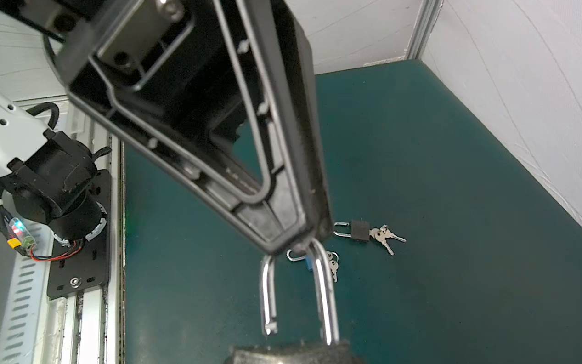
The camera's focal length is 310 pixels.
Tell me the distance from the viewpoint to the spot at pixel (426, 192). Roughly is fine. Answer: 54cm, roughly.
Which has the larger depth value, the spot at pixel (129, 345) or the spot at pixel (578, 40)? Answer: It would be the spot at pixel (578, 40).
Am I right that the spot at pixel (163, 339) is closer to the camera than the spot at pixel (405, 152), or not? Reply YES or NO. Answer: YES
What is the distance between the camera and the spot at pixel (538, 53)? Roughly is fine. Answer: The spot at pixel (538, 53) sits about 55cm away.
